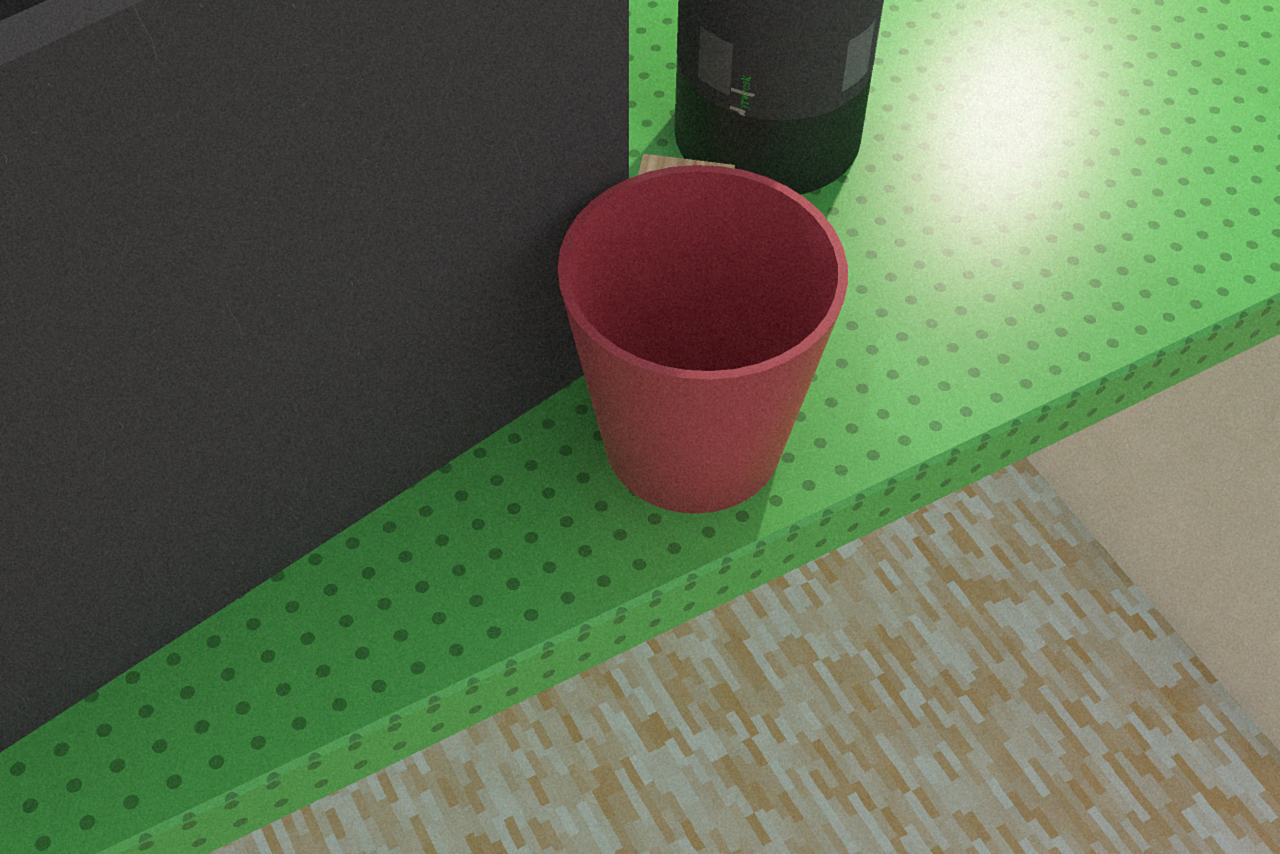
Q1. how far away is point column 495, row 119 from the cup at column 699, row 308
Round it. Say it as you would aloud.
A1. five inches

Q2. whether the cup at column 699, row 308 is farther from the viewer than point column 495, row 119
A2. yes

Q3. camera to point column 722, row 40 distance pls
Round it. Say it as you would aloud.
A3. twenty-two inches

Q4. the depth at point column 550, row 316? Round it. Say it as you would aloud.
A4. twenty inches

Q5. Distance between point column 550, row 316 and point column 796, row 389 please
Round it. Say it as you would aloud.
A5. four inches

